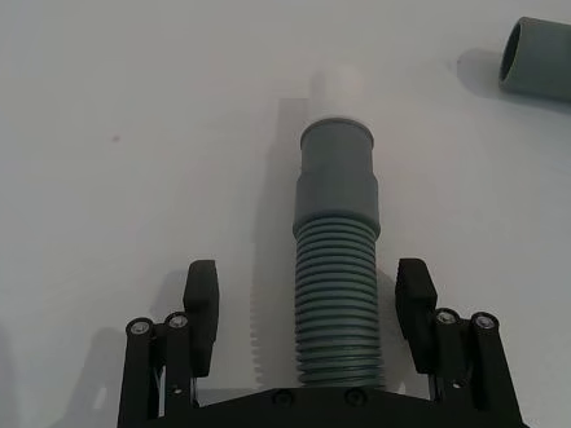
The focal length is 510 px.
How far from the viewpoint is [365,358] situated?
145mm

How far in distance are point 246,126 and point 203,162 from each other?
0.082ft

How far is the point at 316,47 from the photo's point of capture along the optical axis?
0.231 meters

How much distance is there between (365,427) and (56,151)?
159 mm

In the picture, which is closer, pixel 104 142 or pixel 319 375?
pixel 319 375

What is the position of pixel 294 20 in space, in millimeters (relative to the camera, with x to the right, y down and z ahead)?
(4, -91, 240)

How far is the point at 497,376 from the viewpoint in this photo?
0.128 metres

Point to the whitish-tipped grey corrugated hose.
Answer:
(338, 171)

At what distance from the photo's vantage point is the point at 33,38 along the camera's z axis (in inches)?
9.09

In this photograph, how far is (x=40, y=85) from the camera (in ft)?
0.709

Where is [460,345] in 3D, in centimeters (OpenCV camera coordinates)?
(4.8, 3.7, 13.9)

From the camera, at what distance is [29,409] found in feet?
0.530

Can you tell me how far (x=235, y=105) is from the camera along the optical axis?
0.218 m

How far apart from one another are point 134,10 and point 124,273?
0.133 metres

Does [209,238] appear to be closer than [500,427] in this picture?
No

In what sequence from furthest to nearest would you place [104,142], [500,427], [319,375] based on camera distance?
[104,142], [319,375], [500,427]

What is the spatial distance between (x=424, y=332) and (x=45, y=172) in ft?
0.493

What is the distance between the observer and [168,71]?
0.736 feet
